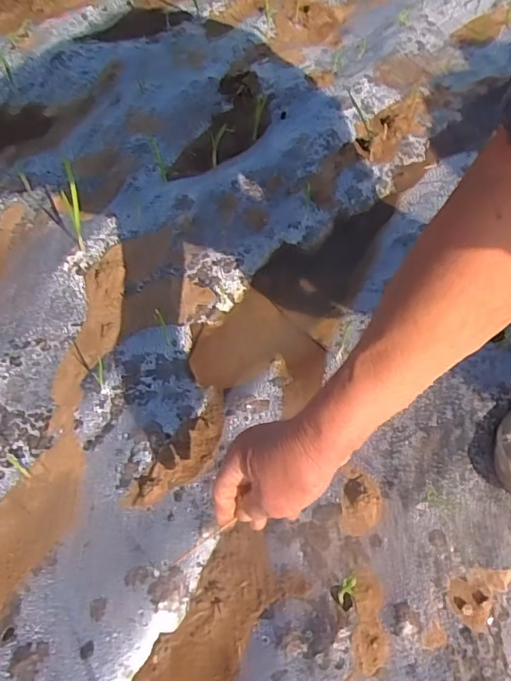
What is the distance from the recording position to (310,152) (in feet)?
3.107

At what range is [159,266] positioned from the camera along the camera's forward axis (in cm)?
75.5

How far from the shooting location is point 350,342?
70.0 cm

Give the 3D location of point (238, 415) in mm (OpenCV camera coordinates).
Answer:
(-20, 91, 620)

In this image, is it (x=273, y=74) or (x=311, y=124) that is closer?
(x=311, y=124)

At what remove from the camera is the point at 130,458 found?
0.579 meters

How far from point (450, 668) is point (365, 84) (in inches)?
41.90

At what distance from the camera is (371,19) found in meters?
1.326

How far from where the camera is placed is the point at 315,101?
3.443 feet

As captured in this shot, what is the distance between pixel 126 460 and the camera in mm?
579

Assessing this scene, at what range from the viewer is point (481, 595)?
1.609ft

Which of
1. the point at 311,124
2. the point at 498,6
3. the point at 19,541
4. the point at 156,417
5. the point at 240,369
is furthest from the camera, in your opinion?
the point at 498,6

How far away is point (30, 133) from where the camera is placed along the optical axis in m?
0.958

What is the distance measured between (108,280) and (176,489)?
322mm

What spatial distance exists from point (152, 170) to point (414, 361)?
70.6 centimetres

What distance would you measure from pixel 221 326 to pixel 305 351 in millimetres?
122

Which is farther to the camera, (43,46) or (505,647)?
(43,46)

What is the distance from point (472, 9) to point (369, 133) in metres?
0.736

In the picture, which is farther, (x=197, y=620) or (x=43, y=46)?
(x=43, y=46)

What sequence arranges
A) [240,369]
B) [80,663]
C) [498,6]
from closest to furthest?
1. [80,663]
2. [240,369]
3. [498,6]

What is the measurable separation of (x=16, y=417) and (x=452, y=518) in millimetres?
503

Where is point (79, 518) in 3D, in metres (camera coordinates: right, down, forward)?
(-0.188, 0.190, 0.547)

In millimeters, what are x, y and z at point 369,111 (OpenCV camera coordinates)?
(235, -474, 1058)
